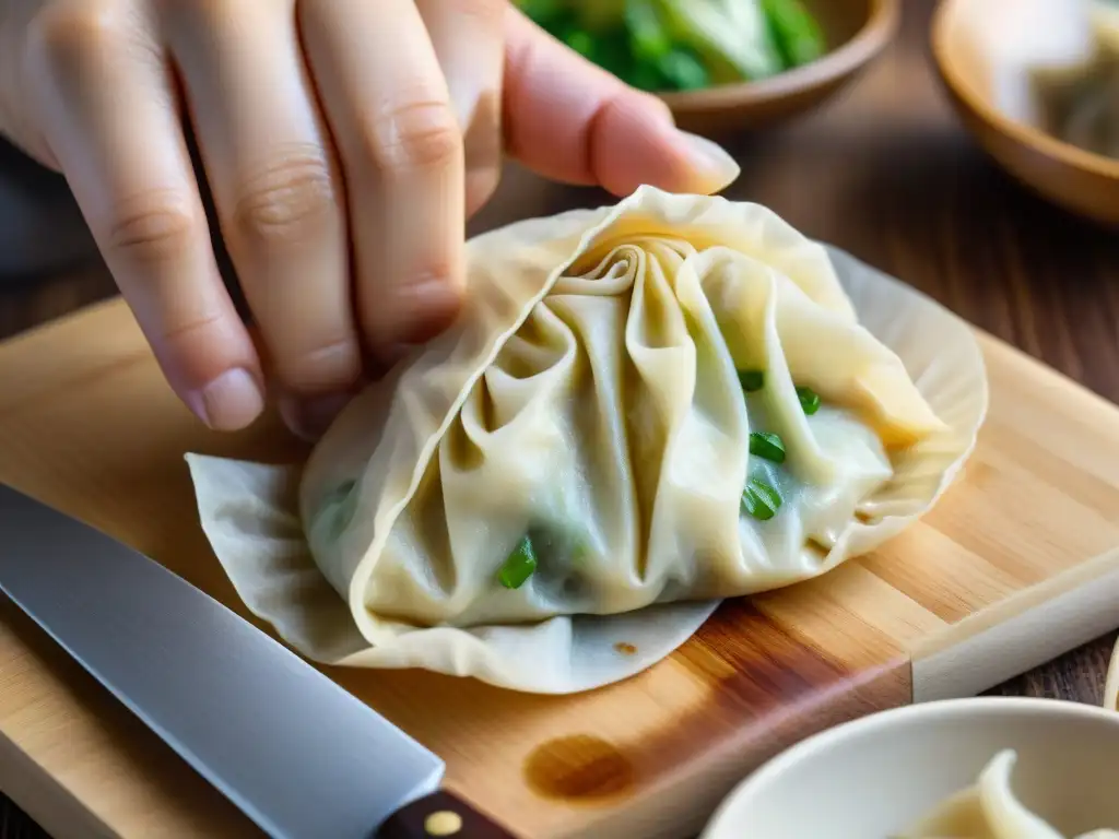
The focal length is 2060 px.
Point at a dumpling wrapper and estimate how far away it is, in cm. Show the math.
Pixel: (602, 450)
Edges: (233, 578), (961, 321)
Span in pixels = sqrt((961 - 233)**2 + (578 - 321)**2) = 772 px
Actual span ~ 11.0 cm
Depth = focal length * actual span / span in pixels = 2060 * 11.0 / 772 = 29.4 cm
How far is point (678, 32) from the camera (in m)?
0.415
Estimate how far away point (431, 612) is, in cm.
28.4
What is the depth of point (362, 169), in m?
0.293
